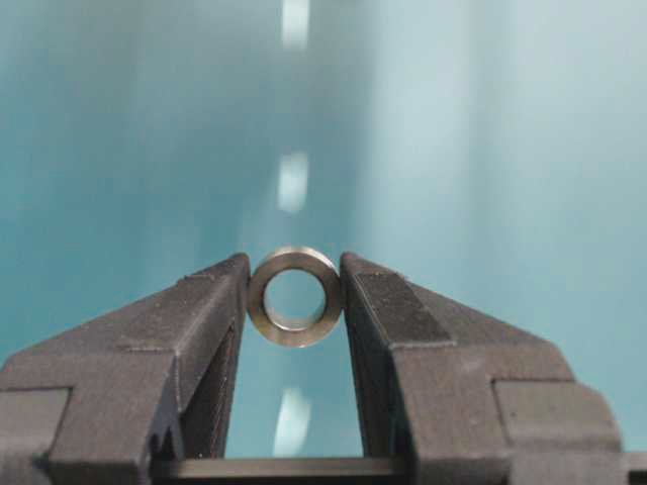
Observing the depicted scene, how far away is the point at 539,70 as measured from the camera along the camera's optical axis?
262 millimetres

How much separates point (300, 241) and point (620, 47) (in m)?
0.162

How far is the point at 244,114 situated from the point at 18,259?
0.095m

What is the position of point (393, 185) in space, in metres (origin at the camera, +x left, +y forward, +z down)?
(-0.030, 0.238, -0.019)

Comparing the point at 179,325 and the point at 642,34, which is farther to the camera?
the point at 642,34

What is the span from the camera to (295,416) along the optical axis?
0.675 ft

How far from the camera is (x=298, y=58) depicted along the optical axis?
25.4 centimetres

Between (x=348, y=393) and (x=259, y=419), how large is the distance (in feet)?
0.098

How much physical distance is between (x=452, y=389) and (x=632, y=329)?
7.22 inches

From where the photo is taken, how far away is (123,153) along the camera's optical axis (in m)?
0.235

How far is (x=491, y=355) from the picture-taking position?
0.078 m

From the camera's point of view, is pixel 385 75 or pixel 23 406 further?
pixel 385 75

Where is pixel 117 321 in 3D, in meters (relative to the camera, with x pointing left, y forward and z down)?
(0.028, 0.093, 0.012)

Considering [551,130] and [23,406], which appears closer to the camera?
[23,406]

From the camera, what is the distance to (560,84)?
0.855 ft

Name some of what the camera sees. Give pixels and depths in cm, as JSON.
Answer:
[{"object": "washer", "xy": [295, 297], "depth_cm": 22.0}]

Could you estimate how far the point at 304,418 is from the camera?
0.206 metres

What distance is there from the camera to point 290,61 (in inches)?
9.99
